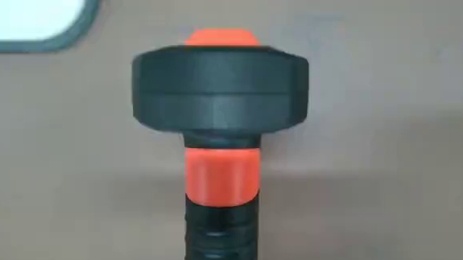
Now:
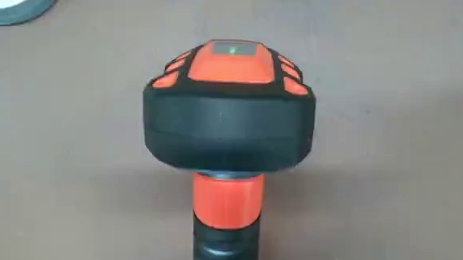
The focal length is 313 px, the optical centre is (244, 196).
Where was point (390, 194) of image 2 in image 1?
[383, 204]
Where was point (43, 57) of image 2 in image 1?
[71, 79]
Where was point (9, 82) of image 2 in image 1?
[40, 101]
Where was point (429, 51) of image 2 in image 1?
[417, 77]
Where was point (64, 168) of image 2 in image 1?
[87, 178]
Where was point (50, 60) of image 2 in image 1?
[77, 82]
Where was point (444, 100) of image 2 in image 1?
[430, 120]
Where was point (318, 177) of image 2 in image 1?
[317, 188]
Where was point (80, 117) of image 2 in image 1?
[103, 133]
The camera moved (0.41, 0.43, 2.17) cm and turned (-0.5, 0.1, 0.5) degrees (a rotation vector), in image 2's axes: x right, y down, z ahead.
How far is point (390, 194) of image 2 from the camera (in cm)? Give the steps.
Same point in image 1: (383, 204)
Lens distortion: small
Without the rotation = (383, 204) rotated by (0.5, -0.1, -0.5) degrees = (382, 200)
Disparity in x = 382 - 390 = -8 px, too small to triangulate
Estimated depth ~ 20.3 cm
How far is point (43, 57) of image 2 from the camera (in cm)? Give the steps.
Same point in image 1: (71, 79)
Lens distortion: small
Without the rotation = (71, 79) rotated by (0.5, -0.1, -0.5) degrees = (69, 77)
Disparity in x = 69 - 43 = 26 px
Pixels from centre = 69 - 244 = -175 px
Depth = (focal length * move right - pixels from centre * move ahead) / disparity = (313 * 0.41 - (-175) * 2.17) / 26 = (128.33 - (-379.75)) / 26 = 508.08 / 26 = 19.5 cm
